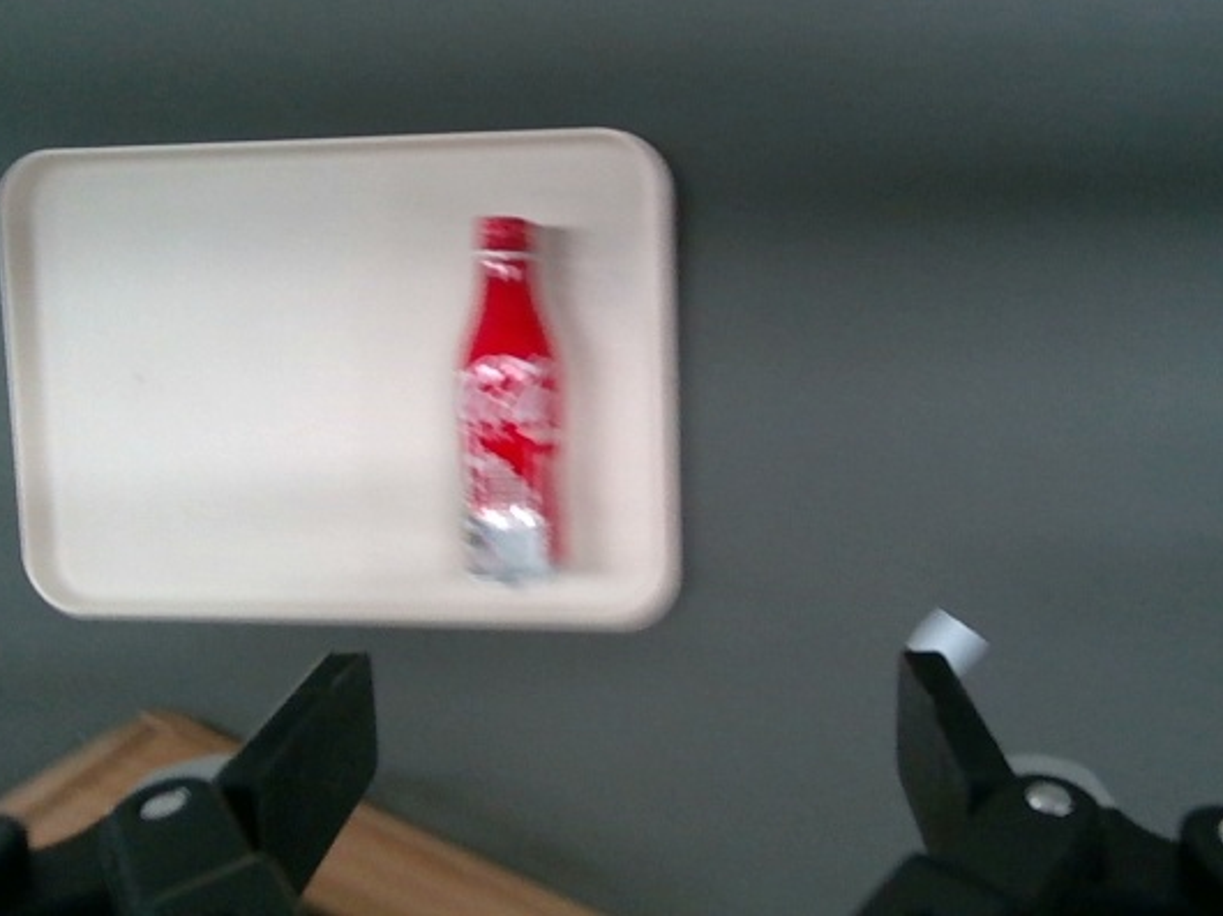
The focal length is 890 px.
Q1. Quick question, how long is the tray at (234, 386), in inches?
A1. 15.3 in

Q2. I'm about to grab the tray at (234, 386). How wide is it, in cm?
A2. 27.1 cm

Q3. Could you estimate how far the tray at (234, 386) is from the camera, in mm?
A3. 502 mm

